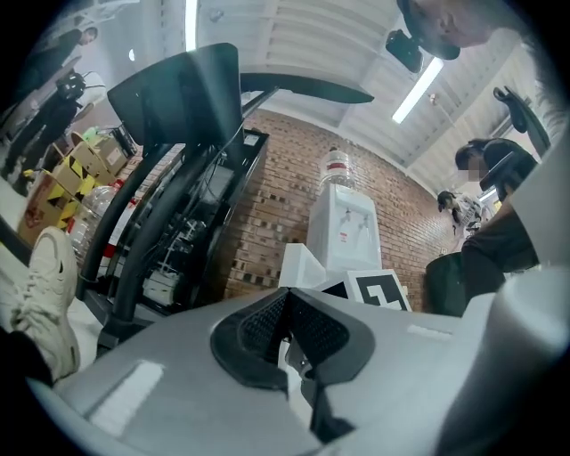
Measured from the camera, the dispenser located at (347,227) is 60.0 centimeters away.
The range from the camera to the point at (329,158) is 88.3 centimeters.
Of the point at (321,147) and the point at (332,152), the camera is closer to the point at (332,152).
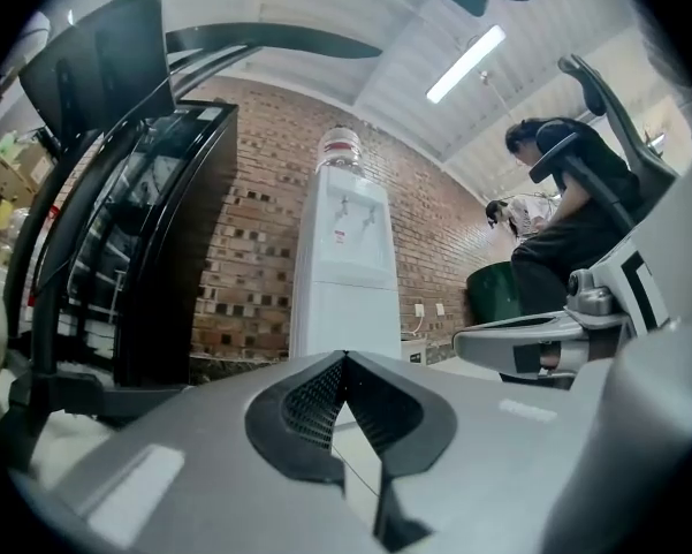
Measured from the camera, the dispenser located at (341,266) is 47.2 centimeters away.
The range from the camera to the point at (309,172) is 100.3 centimeters.
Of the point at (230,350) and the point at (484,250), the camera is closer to the point at (230,350).
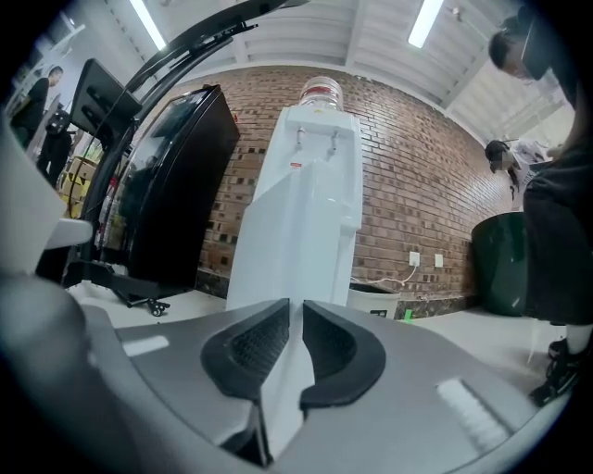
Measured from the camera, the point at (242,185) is 78.4 centimeters away.
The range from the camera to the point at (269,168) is 37.7 centimeters.
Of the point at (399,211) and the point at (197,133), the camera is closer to the point at (197,133).
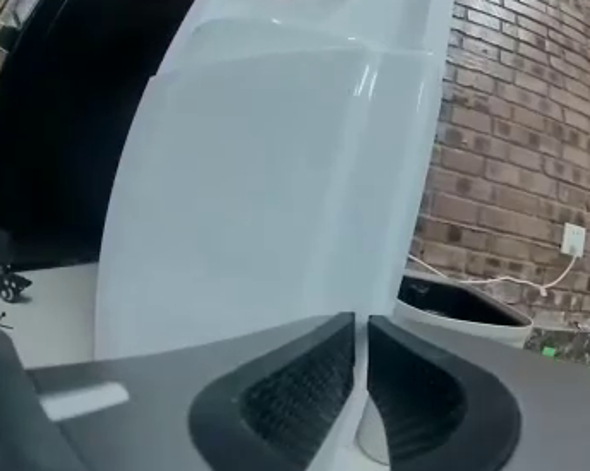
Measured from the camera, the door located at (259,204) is 18.2 centimeters away.
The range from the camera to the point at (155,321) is 21.7 centimeters.
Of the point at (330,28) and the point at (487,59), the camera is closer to the point at (330,28).
